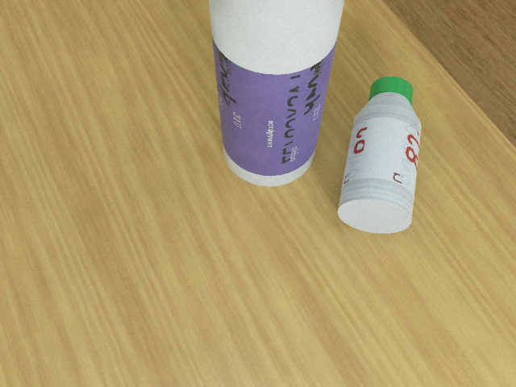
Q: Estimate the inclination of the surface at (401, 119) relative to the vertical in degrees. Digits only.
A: 76
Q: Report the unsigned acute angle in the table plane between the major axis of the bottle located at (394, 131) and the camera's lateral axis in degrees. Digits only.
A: 77
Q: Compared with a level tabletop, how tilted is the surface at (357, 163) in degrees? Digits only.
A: 48
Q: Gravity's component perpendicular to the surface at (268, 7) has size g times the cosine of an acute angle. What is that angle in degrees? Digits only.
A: 63
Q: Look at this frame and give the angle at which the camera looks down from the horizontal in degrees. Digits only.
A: 62
